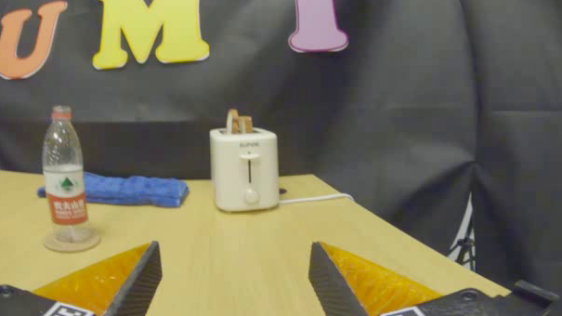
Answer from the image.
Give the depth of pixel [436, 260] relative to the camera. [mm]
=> Around 347 mm.
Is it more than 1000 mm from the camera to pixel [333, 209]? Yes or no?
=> no
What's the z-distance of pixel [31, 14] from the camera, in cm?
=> 63.7 cm.
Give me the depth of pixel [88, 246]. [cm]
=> Roughly 36.1 cm.
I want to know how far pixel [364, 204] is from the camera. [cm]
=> About 79.3 cm.
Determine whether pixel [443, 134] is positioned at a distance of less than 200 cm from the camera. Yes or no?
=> yes
